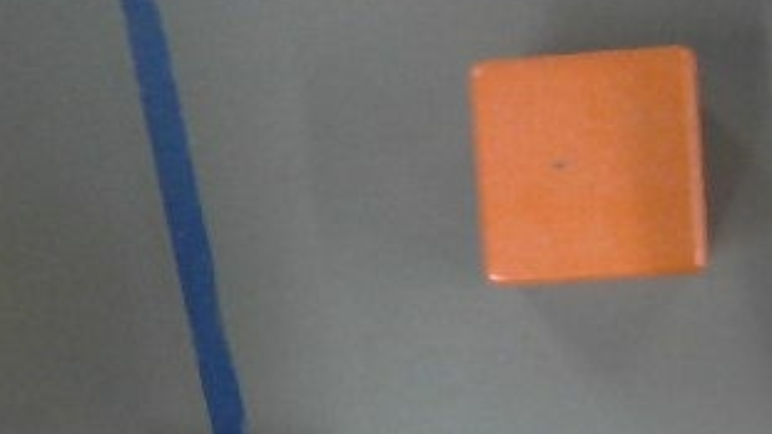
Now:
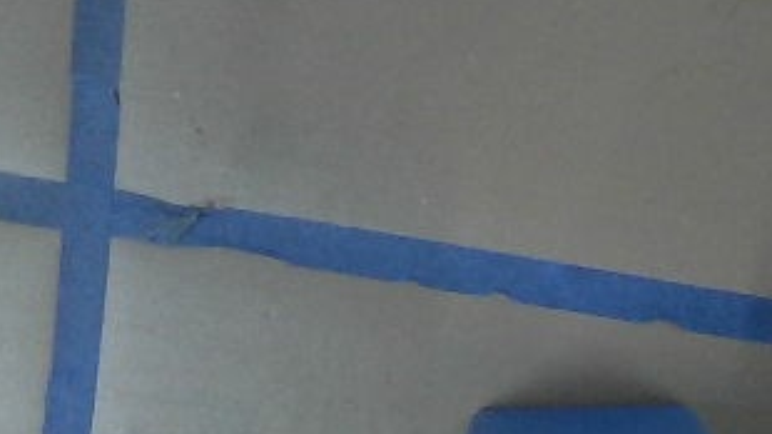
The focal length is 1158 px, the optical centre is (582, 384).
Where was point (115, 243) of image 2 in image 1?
out of view
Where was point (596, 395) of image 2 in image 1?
out of view
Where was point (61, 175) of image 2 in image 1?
out of view
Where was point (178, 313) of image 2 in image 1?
out of view
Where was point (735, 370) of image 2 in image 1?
out of view
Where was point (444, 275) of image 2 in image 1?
out of view
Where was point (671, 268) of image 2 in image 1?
out of view
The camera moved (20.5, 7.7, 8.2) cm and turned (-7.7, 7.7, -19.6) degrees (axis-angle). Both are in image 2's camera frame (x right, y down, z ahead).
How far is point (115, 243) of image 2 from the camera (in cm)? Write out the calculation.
Match in image 1: out of view, so can't triangulate
Depth: about 24.2 cm
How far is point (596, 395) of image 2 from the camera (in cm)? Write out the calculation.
Match in image 1: out of view, so can't triangulate
Depth: about 25.1 cm
